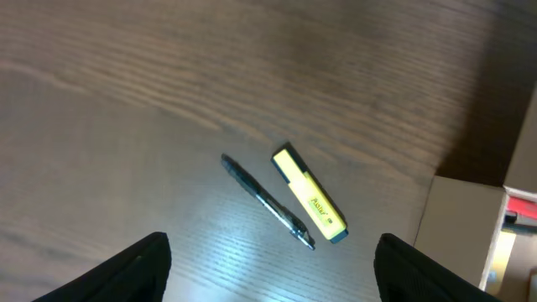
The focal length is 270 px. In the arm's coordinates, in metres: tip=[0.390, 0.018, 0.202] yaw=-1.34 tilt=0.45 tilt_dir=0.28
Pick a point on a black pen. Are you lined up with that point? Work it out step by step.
Black pen: pixel (237, 172)
Spot straight below the gripper: (274, 179)
Offset right in the picture ≈ -0.040 m
Offset up in the picture ≈ 0.008 m
Picture right, in the arm's axes = (cos(yaw), sin(yaw)) = (cos(-1.34), sin(-1.34)) = (0.229, -0.973)
Picture up, in the arm's axes = (-sin(yaw), cos(yaw)) = (0.973, 0.229)
Move = offset right · picture right + offset up · picture up = -0.040 · (0.229, -0.973) + 0.008 · (0.973, 0.229) = (-0.001, 0.041) m
Goal = tip + move = (0.390, 0.018) + (-0.001, 0.041) = (0.389, 0.059) m
Length of the move = √((-0.001)² + 0.041²) = 0.041 m
Lined up (within 0.02 m)? 0.041 ≥ 0.02, so no
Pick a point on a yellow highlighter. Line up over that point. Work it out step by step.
Yellow highlighter: pixel (288, 162)
Spot straight below the gripper: (274, 179)
Offset right in the picture ≈ 0.014 m
Offset up in the picture ≈ 0.020 m
Picture right, in the arm's axes = (cos(yaw), sin(yaw)) = (cos(-1.34), sin(-1.34)) = (0.229, -0.973)
Picture up, in the arm's axes = (-sin(yaw), cos(yaw)) = (0.973, 0.229)
Move = offset right · picture right + offset up · picture up = 0.014 · (0.229, -0.973) + 0.020 · (0.973, 0.229) = (0.023, -0.009) m
Goal = tip + move = (0.390, 0.018) + (0.023, -0.009) = (0.413, 0.009) m
Length of the move = √(0.023² + (-0.009)²) = 0.025 m
Lined up before moving (within 0.02 m)? 0.025 ≥ 0.02, so no
